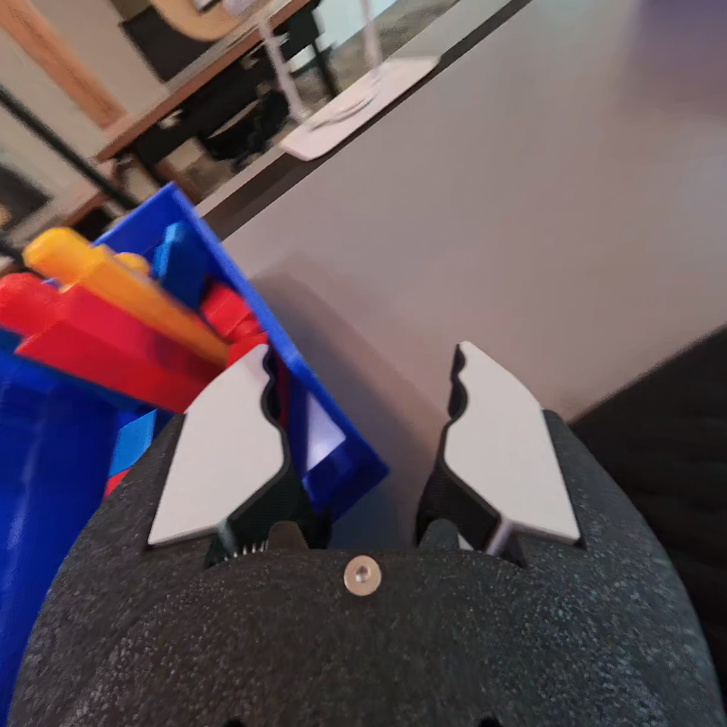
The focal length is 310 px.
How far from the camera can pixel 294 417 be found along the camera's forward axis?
0.208 m

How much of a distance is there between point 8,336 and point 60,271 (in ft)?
0.408

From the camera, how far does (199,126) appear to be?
4.342 feet

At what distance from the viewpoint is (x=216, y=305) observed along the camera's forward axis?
26.1cm

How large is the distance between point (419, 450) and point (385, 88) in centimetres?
53.8

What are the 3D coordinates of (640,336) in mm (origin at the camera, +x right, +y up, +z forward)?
(138, 13, 152)

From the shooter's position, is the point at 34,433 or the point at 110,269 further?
the point at 34,433

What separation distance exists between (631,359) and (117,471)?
1.000ft

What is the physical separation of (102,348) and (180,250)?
0.425 feet

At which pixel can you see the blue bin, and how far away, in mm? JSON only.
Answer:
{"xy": [283, 342], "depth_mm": 102}

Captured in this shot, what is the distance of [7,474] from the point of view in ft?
0.664

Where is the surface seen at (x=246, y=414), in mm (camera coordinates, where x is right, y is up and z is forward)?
(-34, -15, 88)

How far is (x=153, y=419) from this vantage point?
0.213m

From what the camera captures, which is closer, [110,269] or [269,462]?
[269,462]

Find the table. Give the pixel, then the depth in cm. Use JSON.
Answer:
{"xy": [511, 197], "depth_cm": 23.8}

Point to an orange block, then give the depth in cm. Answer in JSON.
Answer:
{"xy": [118, 283], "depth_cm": 17.9}

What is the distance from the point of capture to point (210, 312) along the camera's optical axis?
0.845 ft

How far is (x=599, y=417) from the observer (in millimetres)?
128

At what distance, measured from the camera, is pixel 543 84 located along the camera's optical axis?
0.981ft

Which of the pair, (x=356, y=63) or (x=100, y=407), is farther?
(x=356, y=63)
